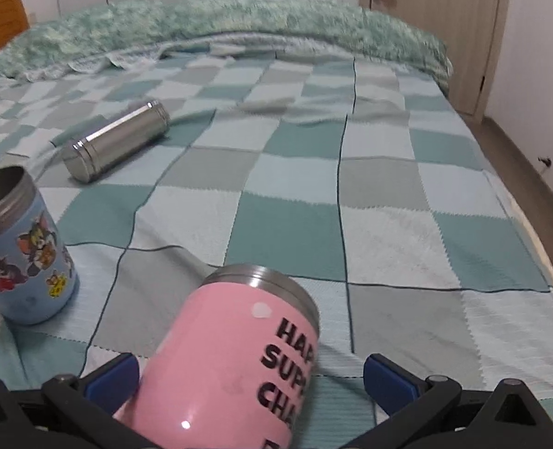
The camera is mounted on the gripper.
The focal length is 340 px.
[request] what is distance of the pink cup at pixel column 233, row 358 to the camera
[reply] 13.9cm, roughly.
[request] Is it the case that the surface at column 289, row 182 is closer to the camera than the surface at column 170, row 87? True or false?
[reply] True
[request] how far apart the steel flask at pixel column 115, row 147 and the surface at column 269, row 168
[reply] I'd say 19.7cm.
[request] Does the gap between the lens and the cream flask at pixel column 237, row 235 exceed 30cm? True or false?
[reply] I can't find the cream flask in this picture.
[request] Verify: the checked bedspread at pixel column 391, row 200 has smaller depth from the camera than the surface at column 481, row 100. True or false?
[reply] True
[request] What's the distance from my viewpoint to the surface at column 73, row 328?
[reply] Around 22.4cm.
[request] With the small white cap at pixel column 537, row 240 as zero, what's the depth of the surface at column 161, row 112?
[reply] This photo doesn't show any small white cap.
